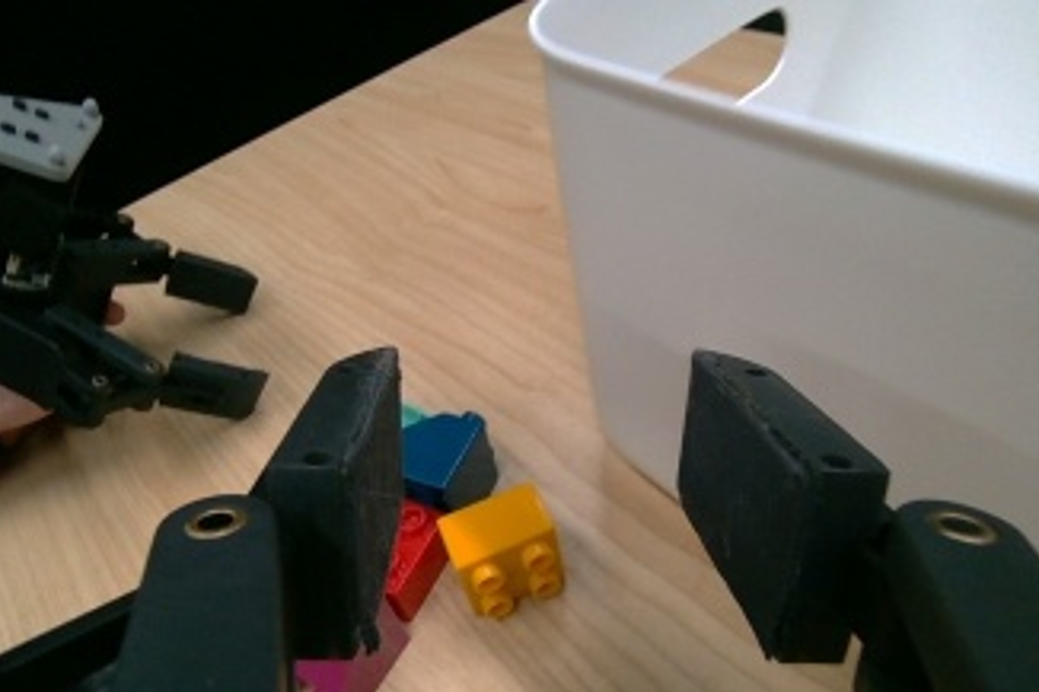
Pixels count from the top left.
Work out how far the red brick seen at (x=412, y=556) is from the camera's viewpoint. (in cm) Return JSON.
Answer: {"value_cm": 21.8}
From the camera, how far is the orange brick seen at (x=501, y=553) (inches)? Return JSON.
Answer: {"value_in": 7.9}
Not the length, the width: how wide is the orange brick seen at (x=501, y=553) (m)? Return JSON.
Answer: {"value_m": 0.030}
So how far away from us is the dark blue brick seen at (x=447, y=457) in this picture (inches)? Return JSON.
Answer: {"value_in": 8.9}
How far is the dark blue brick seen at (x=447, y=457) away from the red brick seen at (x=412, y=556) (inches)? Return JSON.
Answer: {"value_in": 1.3}
